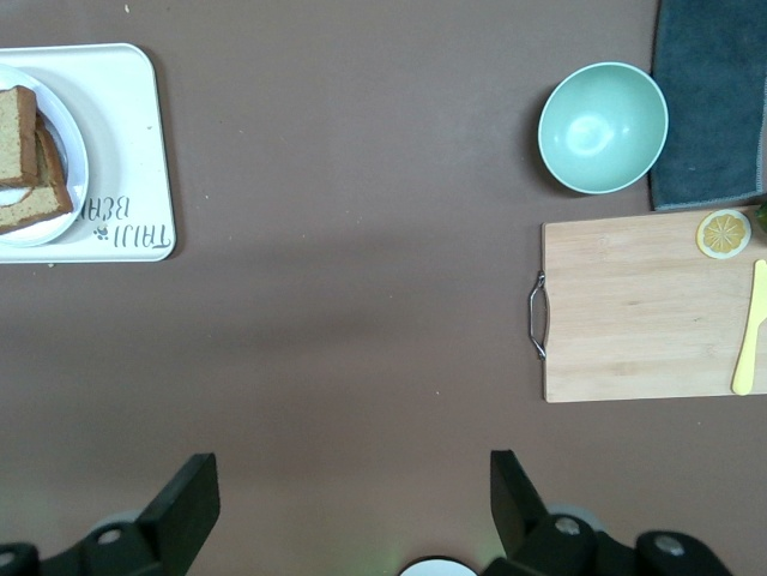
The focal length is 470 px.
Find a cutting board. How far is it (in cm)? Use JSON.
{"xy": [648, 312], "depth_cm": 56.7}
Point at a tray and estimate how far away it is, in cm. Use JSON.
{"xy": [104, 83], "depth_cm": 56.5}
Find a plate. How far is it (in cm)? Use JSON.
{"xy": [60, 123], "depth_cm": 56.8}
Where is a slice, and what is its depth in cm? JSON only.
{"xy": [25, 101], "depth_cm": 53.9}
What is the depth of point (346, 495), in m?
0.68
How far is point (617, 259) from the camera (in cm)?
55.6
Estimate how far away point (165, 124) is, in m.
0.57
